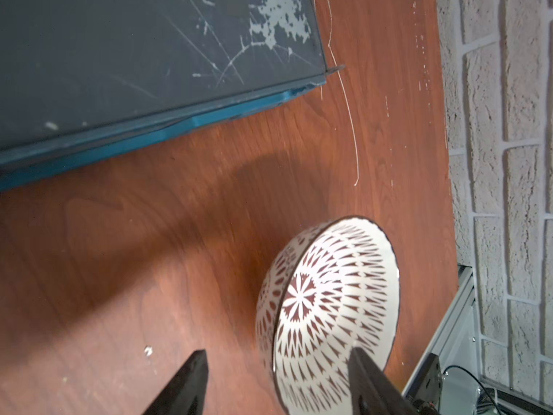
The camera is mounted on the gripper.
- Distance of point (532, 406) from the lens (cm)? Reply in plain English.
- Roughly 45.7 centimeters.
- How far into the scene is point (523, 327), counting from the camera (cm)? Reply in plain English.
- Point (523, 327) sits about 44.1 centimeters away.
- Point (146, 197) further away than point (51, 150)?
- yep
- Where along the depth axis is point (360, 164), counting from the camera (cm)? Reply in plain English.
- Point (360, 164) sits about 24.7 centimeters away.
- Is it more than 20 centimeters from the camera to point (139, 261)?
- nope
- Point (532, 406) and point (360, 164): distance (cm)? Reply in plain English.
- Estimated: 62.1 centimeters.
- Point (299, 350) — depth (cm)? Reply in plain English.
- 16.6 centimeters.
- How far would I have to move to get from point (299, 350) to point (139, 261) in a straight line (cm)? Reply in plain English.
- About 11.6 centimeters.
